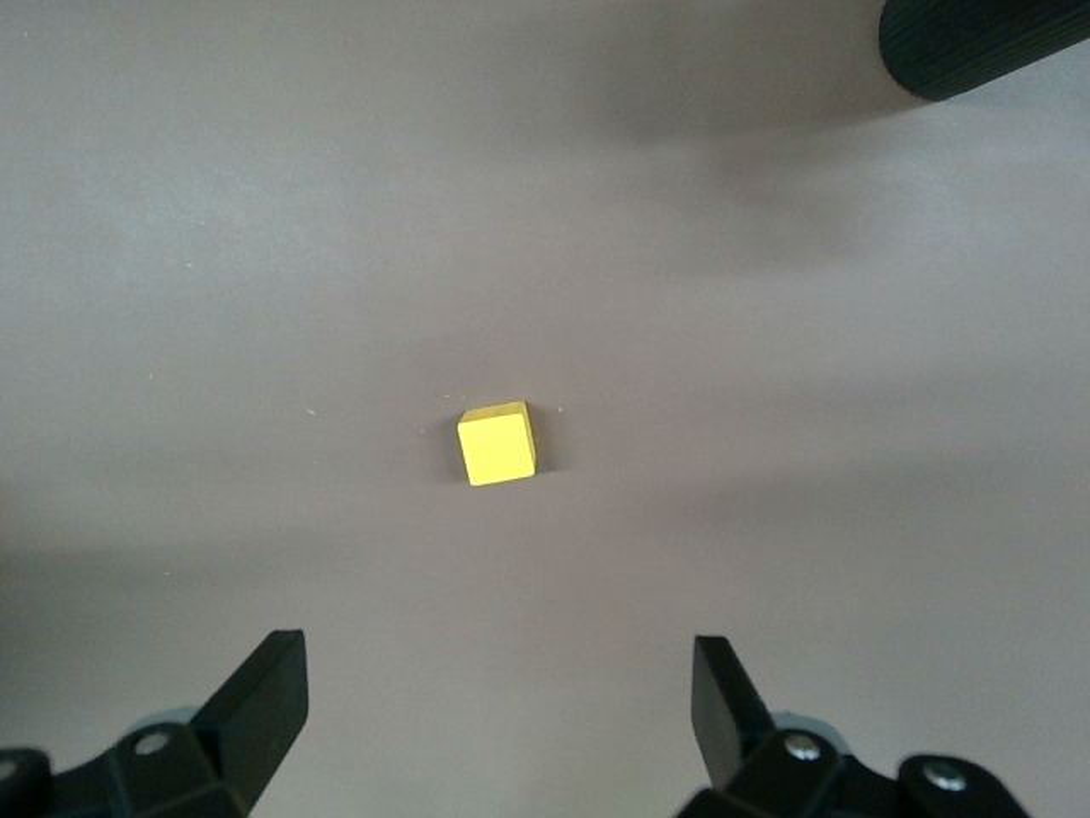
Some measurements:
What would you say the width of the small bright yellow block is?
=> About 52mm
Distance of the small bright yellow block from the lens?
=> About 485mm
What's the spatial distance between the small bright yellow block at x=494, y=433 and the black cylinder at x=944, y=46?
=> About 389mm
